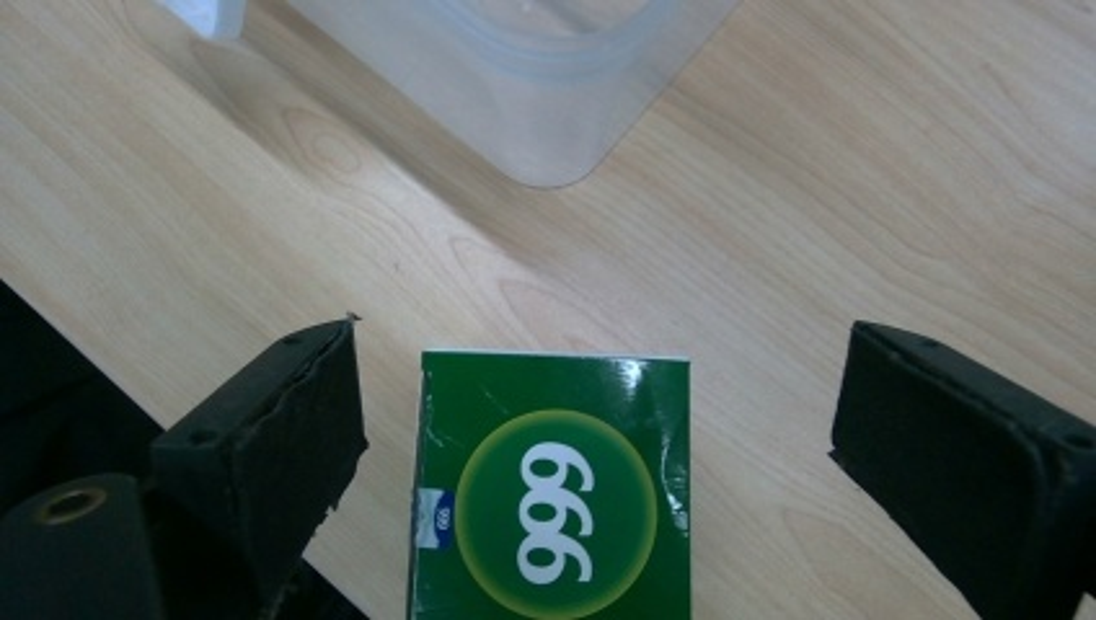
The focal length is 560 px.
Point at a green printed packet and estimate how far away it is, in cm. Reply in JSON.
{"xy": [549, 528], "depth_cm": 14.7}
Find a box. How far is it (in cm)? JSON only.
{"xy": [538, 73], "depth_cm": 15.5}
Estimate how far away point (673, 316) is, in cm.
23.9
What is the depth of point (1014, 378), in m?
0.238
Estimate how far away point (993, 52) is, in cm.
26.4
